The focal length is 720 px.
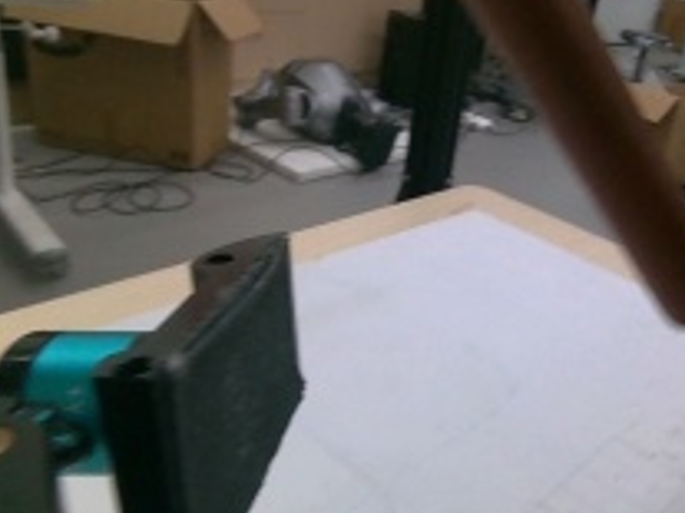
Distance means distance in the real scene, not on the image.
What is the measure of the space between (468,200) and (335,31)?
272.7 centimetres

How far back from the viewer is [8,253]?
5.986 feet

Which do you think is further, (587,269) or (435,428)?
(587,269)

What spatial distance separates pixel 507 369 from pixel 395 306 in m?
0.10

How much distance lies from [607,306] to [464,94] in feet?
3.42

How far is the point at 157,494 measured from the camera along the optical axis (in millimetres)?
73

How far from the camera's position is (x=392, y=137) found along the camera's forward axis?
2546mm

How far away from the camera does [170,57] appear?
222.8 cm

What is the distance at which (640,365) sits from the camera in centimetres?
46.9

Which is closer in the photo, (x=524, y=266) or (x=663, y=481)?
(x=663, y=481)

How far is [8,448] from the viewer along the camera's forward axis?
67 millimetres

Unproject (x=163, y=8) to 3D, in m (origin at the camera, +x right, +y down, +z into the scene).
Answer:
(-0.482, -0.692, 2.108)

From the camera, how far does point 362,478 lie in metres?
0.36

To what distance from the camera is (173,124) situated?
7.663 ft

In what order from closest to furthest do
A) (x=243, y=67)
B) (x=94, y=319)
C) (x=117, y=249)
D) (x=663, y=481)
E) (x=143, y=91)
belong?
(x=663, y=481)
(x=94, y=319)
(x=117, y=249)
(x=143, y=91)
(x=243, y=67)

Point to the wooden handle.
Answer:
[570,81]

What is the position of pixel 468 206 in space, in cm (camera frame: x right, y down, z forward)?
(13.4, -5.2, 74.7)

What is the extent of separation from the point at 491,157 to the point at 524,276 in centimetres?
243.4
